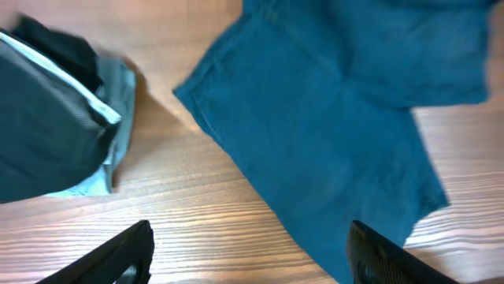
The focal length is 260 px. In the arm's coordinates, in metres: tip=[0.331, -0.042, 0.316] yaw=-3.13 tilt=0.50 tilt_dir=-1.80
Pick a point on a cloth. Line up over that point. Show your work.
Cloth: at (300, 91)
Where the gripper would land: (226, 168)
Offset right in the image ≈ 0.120 m
Offset up in the image ≈ 0.127 m
Image right, in the arm's axes = (cos(yaw), sin(yaw)) = (cos(-3.13), sin(-3.13)) = (-1.000, -0.012)
Image up, in the arm's axes = (-sin(yaw), cos(yaw)) = (0.012, -1.000)
Move = offset right × image right + offset up × image up = 0.120 × (-1.000, -0.012) + 0.127 × (0.012, -1.000) = (-0.118, -0.128) m
Goal = tip + move = (0.331, -0.042) + (-0.118, -0.128) = (0.213, -0.170) m
Length of the move = √((-0.118)² + (-0.128)²) = 0.174 m
Lined up already (within 0.02 m)? 0.174 ≥ 0.02, so no
